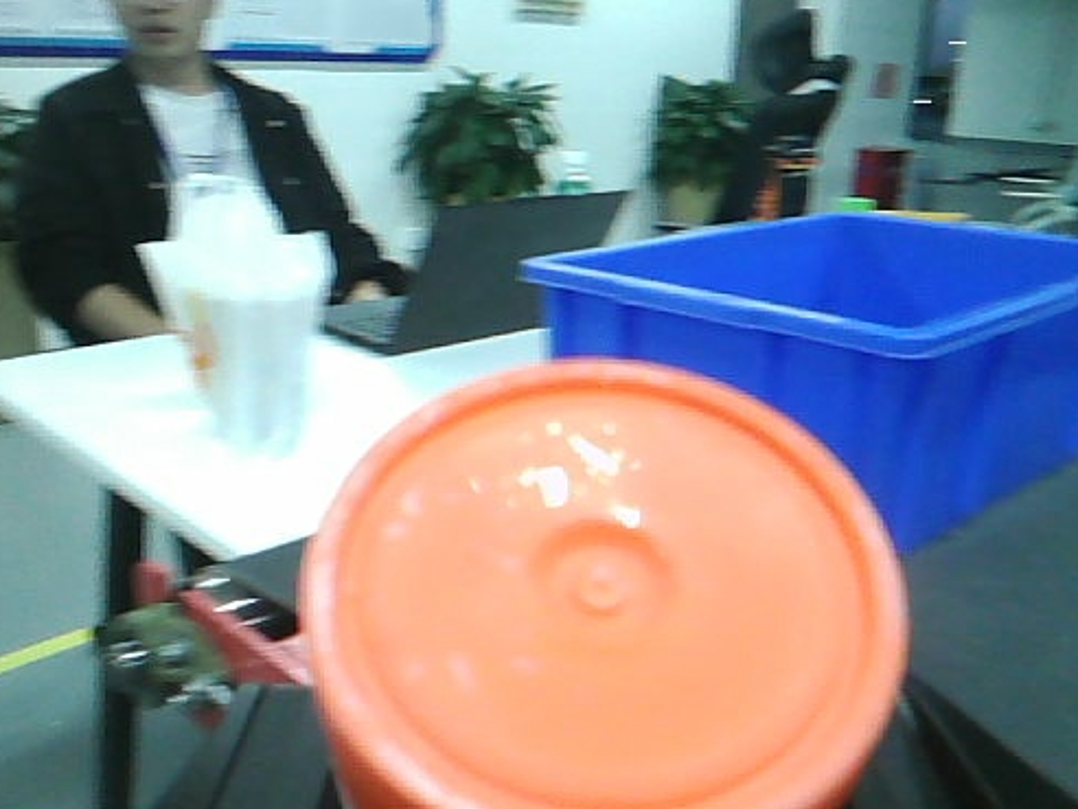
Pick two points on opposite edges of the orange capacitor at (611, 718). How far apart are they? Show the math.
Physical span ≈ 4.4 cm
Opposite edges: (302, 603), (839, 804)
Span in pixels = √((839 - 302)² + (804 - 603)²) = 573 px
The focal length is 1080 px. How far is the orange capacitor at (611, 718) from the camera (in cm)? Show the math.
Depth = focal length · physical span / span in pixels = 1080 · 4.4 / 573 = 8.3 cm
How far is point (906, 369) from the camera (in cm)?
68.3
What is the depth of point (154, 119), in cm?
210.1
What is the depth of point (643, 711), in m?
0.08
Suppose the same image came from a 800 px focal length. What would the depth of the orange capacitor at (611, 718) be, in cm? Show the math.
Depth = focal length · physical span / span in pixels = 800 · 4.4 / 573 = 6.1 cm
